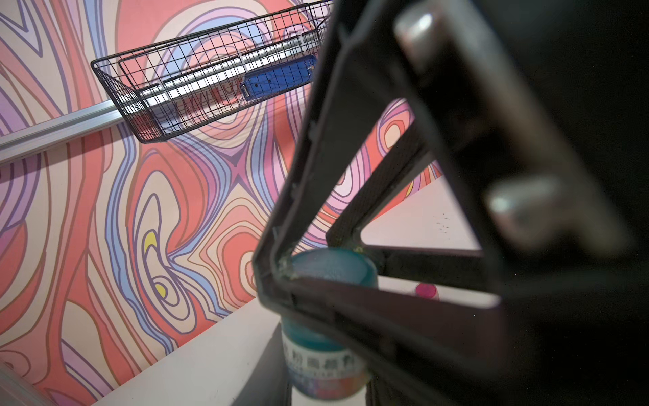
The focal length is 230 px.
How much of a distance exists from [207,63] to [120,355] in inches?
23.33

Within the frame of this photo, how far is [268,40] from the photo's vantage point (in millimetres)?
489

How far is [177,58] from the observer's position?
1.439 feet

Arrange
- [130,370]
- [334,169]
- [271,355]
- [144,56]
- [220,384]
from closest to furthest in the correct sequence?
1. [334,169]
2. [271,355]
3. [220,384]
4. [144,56]
5. [130,370]

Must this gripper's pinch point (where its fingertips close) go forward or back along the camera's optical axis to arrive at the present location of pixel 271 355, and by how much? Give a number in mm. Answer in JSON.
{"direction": "back", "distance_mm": 22}

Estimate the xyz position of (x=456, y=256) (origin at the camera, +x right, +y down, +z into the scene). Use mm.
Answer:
(43, 17, 74)

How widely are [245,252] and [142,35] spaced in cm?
44.7

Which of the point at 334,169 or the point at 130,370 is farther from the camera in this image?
the point at 130,370

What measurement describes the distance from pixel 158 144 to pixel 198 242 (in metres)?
0.205

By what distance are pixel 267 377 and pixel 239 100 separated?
52.3 cm

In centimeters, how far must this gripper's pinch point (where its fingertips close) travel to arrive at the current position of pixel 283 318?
3.5

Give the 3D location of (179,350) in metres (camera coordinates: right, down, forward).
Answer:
(-0.322, 0.310, 0.498)

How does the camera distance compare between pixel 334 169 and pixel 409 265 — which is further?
pixel 409 265

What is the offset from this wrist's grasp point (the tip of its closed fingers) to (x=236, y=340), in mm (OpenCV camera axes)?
(-181, 216, 364)

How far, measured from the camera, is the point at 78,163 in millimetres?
410

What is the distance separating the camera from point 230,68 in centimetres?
44.5

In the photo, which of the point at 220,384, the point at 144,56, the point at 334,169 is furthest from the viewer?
the point at 144,56

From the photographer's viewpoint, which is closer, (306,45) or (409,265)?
(409,265)

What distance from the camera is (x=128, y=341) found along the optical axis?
476 mm

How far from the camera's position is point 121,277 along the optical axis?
459 mm

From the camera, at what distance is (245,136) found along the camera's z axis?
51.0 centimetres

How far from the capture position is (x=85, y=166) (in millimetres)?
415

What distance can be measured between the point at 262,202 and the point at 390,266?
49.1 centimetres

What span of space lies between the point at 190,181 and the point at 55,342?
37.2cm

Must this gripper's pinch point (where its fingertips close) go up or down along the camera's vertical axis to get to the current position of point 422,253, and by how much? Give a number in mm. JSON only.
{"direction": "up", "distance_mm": 32}

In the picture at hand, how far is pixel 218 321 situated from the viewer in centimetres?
53.9

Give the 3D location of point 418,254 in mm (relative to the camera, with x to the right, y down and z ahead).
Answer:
(33, 19, 81)
